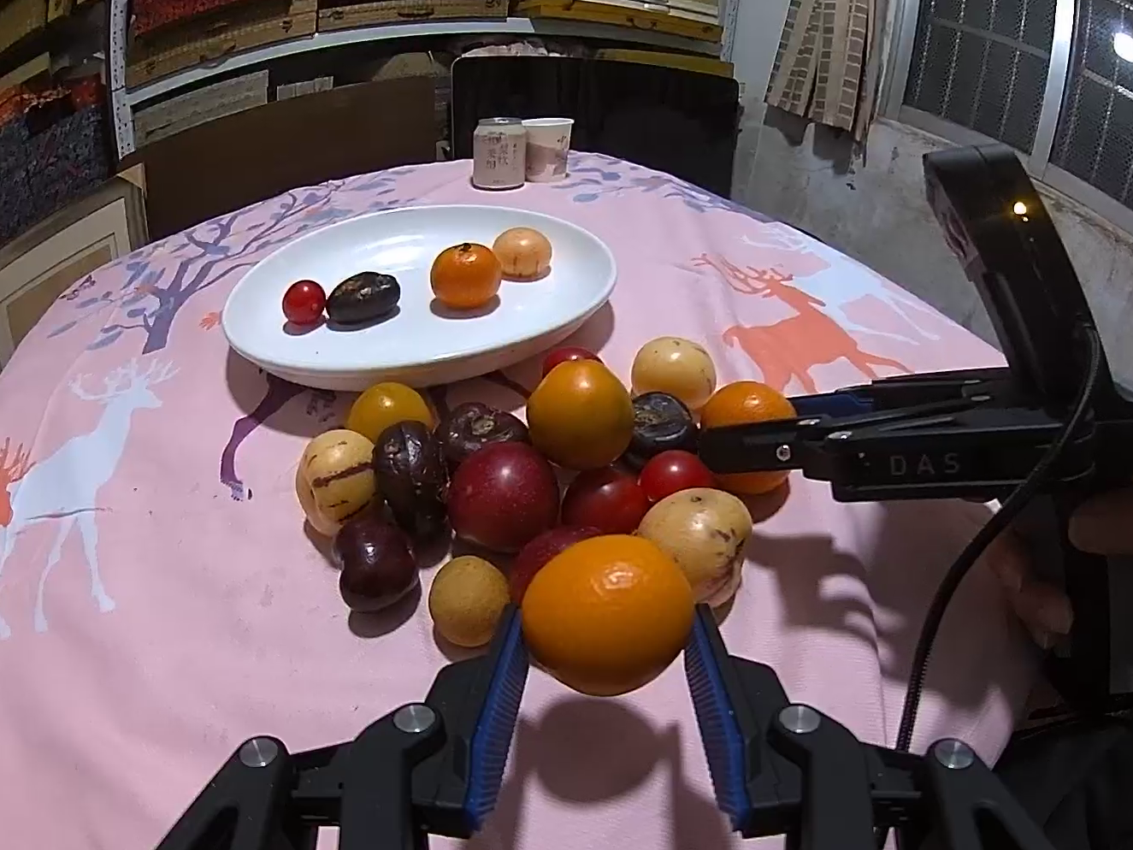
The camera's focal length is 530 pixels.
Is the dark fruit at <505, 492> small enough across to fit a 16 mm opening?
No.
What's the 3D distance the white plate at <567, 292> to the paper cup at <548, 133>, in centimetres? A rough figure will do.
38 cm.
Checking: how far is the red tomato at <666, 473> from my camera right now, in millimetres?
196 mm.
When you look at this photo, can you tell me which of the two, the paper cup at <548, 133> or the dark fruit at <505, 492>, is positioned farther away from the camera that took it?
The paper cup.
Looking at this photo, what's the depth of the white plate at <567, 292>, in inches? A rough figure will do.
13 in.
